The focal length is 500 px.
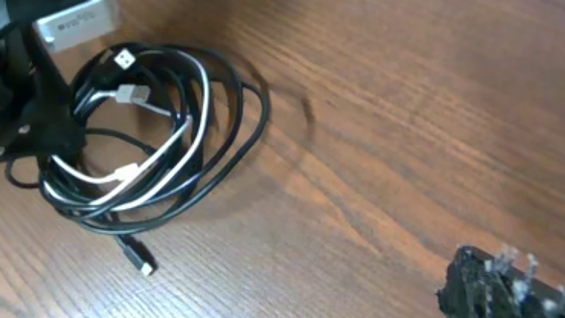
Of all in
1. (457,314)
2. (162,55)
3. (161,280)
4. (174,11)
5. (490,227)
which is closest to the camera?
(457,314)

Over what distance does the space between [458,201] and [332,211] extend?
75 mm

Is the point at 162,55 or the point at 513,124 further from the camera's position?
the point at 162,55

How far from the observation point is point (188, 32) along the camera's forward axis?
0.387 meters

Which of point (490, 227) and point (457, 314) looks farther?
point (490, 227)

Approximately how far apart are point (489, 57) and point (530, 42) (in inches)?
1.01

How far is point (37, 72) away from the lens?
0.271m

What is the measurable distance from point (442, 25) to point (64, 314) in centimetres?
33.3

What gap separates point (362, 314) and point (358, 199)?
0.069m

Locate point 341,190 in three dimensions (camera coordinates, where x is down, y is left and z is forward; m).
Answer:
(0.020, -0.036, 0.336)

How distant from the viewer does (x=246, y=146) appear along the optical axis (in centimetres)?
35.1

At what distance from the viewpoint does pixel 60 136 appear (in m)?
0.296

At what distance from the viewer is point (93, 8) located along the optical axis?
9.21 inches

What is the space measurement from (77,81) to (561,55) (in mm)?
340

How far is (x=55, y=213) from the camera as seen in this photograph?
0.366 m

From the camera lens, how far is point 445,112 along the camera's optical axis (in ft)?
1.109

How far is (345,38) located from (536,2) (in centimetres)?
12.1

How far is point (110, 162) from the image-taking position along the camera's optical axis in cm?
36.9

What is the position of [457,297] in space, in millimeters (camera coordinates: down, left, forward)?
(26, -32, 102)

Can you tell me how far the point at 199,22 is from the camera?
0.388m

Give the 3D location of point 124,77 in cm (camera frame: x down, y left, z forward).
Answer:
(-6.4, 12.3, 37.0)

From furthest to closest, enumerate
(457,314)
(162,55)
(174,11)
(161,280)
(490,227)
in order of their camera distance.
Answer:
1. (174,11)
2. (162,55)
3. (161,280)
4. (490,227)
5. (457,314)

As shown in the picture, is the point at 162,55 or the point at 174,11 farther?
the point at 174,11
